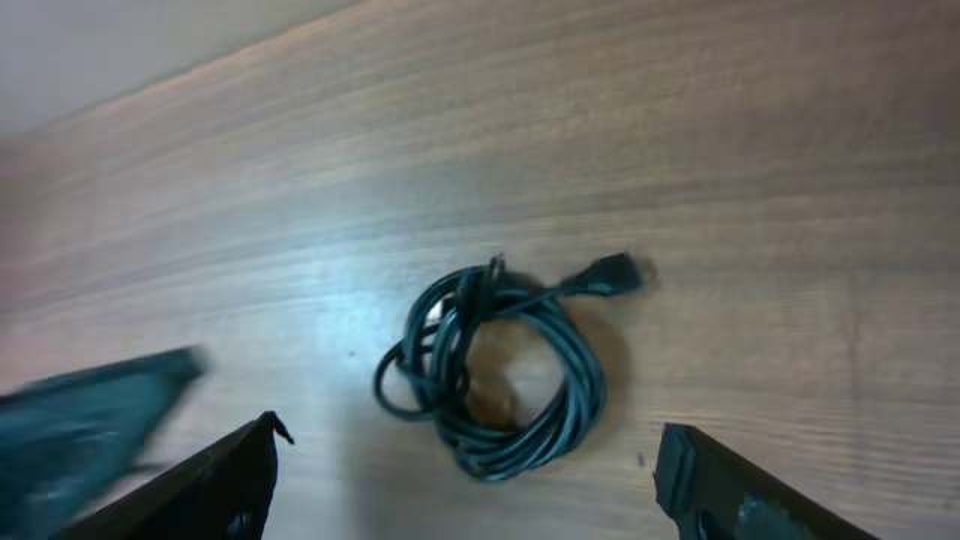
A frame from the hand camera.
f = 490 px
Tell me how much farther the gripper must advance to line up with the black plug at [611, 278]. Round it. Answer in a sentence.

The approach-axis offset between the TCP and the black plug at [611, 278] is 0.17 metres.

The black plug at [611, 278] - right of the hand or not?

Yes.

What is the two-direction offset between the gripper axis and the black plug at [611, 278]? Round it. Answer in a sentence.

To center the black plug at [611, 278] on the tool axis, the gripper moves 0.07 metres to the right and 0.05 metres down.

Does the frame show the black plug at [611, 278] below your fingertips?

No.

